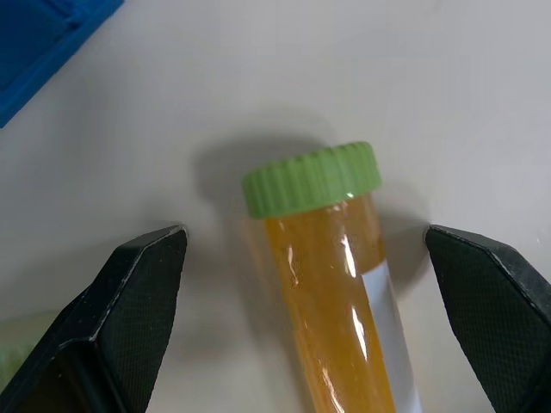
Query: From the image, estimate how long the green cap really is. I need it in cm.
Result: about 3.5 cm
Query: Tell me how wide the green cap is. I need it in cm.
Result: about 1.3 cm
Query: Please give distance of the loose yellow test tube from the green cap. I need it in cm.
Result: about 3.0 cm
